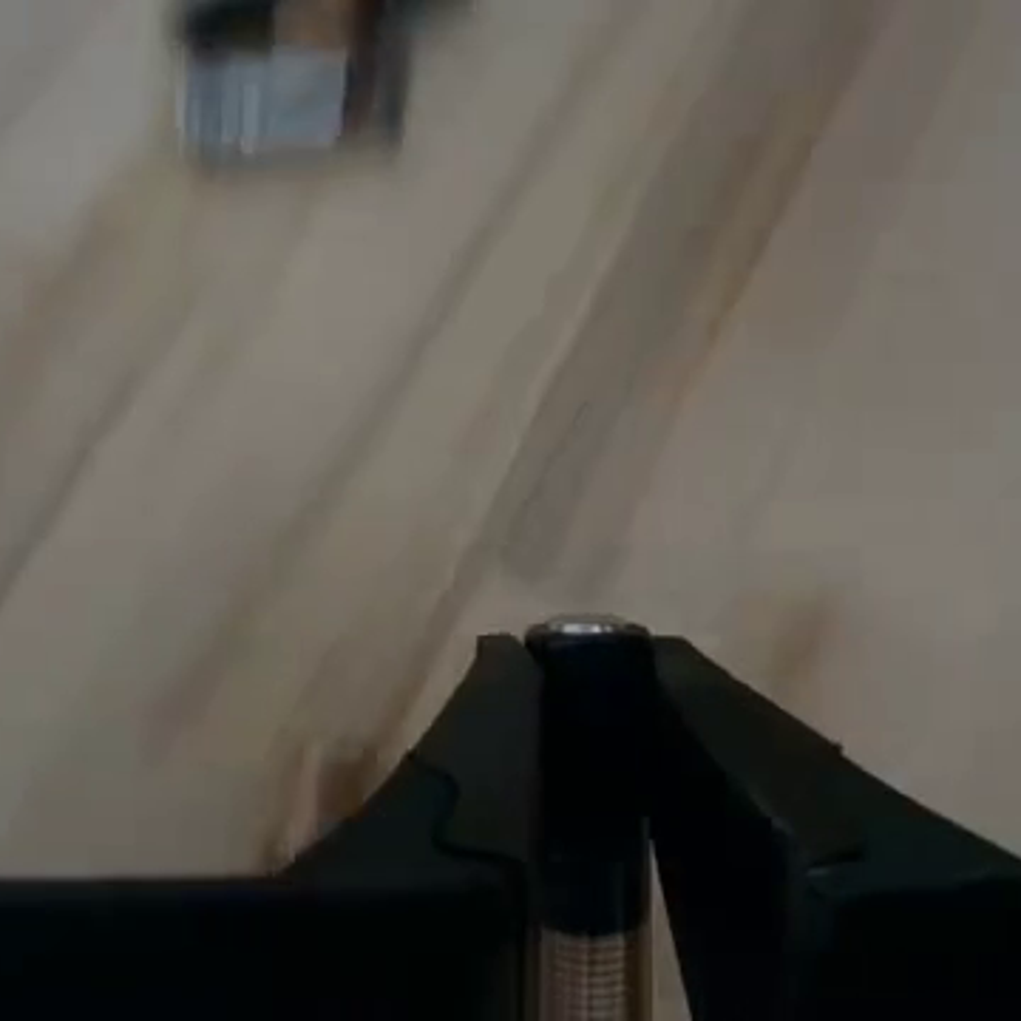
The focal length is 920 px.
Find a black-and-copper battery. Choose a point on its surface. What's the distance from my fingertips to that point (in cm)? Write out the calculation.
Where the fingertips would meet: at (590, 679), depth ≈ 11.0 cm
Black-and-copper battery: at (293, 72), depth ≈ 18.1 cm
Forward = object depth − fingertip depth = 18.1 − 11.0 = 7.1 cm
Right of the fingertips ≈ -5.2 cm
Down from the fingertips ≈ -10.8 cm
Straight-line distance = √(forward² + right² + down²) = √(7.1² + (-5.2)² + (-10.8)²) = 13.9 cm
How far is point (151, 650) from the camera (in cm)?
15.8
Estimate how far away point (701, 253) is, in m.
0.185
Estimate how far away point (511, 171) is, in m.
0.184
